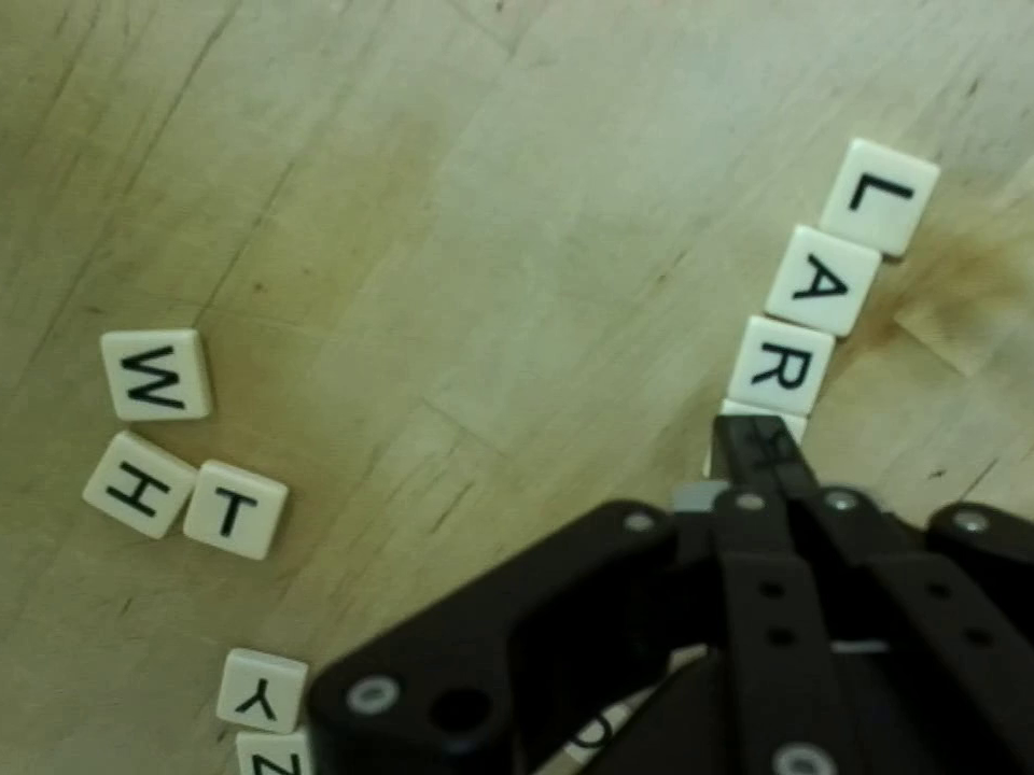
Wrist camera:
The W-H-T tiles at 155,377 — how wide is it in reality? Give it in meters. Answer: Approximately 0.020 meters.
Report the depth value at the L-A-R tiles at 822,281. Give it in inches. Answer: Approximately 6.3 inches.
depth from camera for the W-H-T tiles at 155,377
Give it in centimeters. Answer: Approximately 16.4 centimeters.
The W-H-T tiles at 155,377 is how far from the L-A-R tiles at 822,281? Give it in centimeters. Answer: Approximately 13.9 centimeters.
